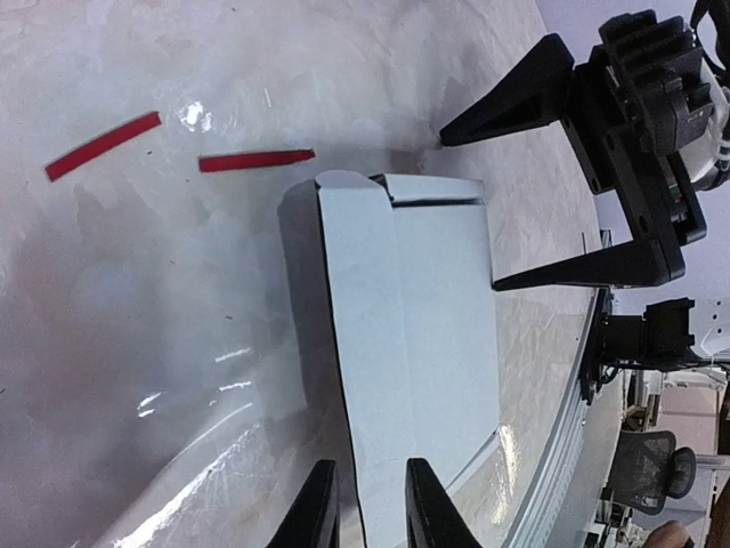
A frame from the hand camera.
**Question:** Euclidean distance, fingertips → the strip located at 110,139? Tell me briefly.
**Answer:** 11.0 cm.

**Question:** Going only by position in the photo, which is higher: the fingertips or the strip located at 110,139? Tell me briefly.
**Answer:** The strip located at 110,139 is higher in the photo.

